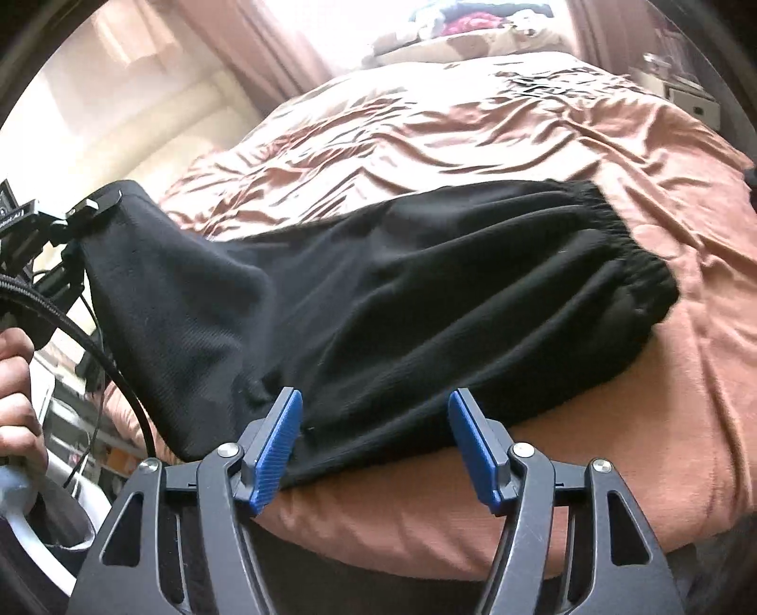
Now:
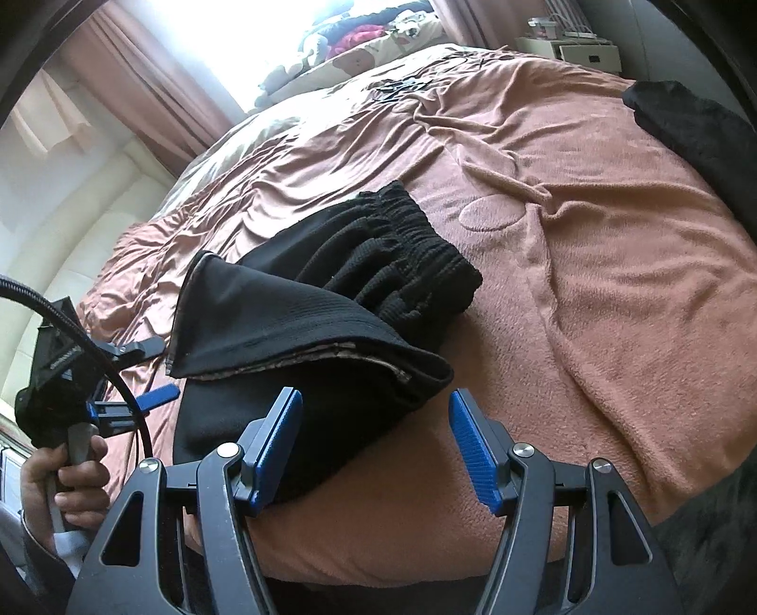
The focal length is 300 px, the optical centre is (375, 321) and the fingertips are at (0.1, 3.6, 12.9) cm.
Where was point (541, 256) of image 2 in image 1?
[702, 295]
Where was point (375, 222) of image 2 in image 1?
[592, 214]
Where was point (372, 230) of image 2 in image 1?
[589, 221]
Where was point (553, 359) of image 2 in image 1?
[705, 381]
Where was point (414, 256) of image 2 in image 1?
[635, 260]
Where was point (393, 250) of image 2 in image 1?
[615, 248]
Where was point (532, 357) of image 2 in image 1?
[692, 375]
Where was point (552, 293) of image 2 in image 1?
[708, 328]
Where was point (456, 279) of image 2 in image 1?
[672, 293]
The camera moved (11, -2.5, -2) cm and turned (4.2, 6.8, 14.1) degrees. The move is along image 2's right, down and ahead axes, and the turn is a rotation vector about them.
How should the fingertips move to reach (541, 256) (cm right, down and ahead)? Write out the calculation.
Same point in image 1: (702, 295)
Lens distortion: too large to triangulate
Depth by eye: about 16.6 cm
Right of the camera: about 10.6 cm
Down from the camera: about -4.1 cm
From the fingertips = (right, down, depth) - fingertips = (10.6, -4.1, 16.6) - (0.1, 3.6, 12.9) = (10.5, -7.7, 3.7) cm
Between the fingers? no
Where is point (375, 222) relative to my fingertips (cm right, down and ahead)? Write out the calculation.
Same point in image 1: (592, 214)
Lens distortion: too large to triangulate
Depth by eye: about 19.7 cm
Right of the camera: about 0.0 cm
Down from the camera: about -6.8 cm
From the fingertips = (right, down, depth) - fingertips = (0.0, -6.8, 19.7) - (0.1, 3.6, 12.9) = (-0.1, -10.4, 6.8) cm
Between the fingers? no
